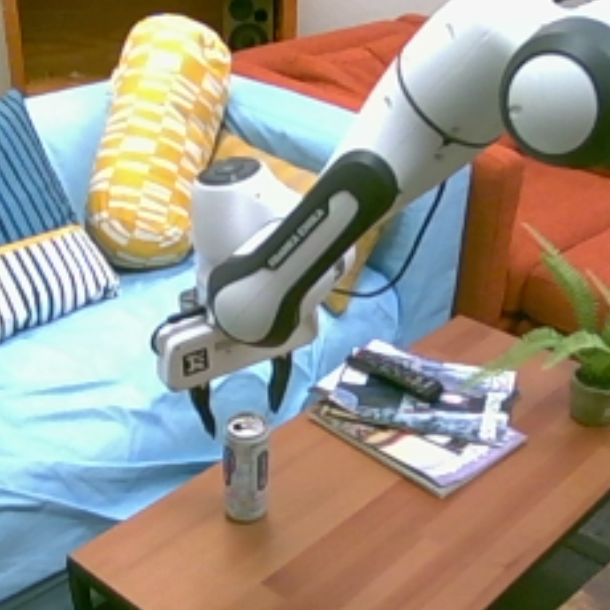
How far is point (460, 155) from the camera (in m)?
0.88
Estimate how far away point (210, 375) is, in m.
1.22
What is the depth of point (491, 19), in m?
0.80
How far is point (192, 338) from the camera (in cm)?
116.7
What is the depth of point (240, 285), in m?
1.00
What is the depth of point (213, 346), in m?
1.19
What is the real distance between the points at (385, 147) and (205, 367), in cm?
39.8
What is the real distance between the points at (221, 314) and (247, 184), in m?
0.14
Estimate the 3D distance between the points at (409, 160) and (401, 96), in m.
0.05
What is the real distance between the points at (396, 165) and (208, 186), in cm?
24.5
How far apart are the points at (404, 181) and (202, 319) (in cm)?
35.6
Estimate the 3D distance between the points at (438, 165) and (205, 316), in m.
0.37
